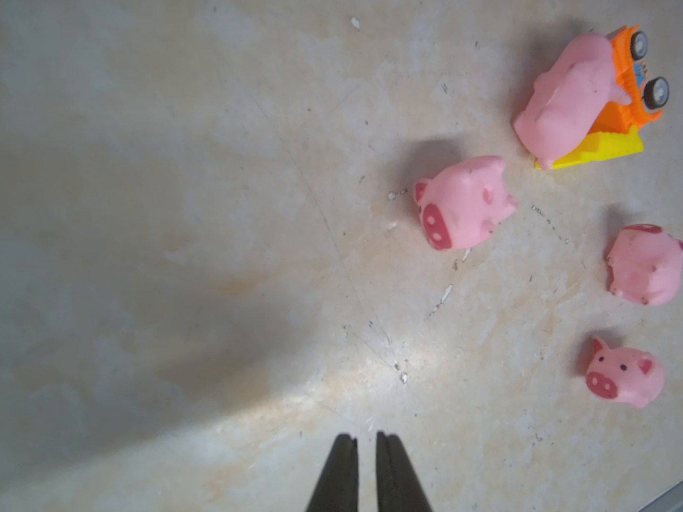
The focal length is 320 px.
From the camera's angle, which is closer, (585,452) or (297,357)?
(297,357)

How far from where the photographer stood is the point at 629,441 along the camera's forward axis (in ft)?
0.690

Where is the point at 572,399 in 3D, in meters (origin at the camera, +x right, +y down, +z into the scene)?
(0.140, 0.081, 0.186)

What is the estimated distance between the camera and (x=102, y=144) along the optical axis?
101 mm

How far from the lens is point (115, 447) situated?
0.110 m

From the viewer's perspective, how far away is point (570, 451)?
0.190 metres

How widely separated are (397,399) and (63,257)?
135 millimetres

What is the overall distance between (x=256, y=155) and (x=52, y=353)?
0.087m

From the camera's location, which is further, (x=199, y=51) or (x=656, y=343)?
(x=656, y=343)

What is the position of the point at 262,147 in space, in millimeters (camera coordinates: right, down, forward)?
(-28, -37, 116)

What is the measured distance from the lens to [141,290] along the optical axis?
108mm

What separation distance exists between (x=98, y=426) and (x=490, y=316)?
0.547 ft

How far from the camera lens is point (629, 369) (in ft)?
0.542

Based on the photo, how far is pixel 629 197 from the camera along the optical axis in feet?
0.609

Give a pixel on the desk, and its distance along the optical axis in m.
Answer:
(141, 211), 0.106 m

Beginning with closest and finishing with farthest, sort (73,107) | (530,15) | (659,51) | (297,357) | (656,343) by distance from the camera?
(73,107)
(297,357)
(530,15)
(659,51)
(656,343)

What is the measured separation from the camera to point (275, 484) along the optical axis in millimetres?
130

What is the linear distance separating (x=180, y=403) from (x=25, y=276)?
2.34 inches
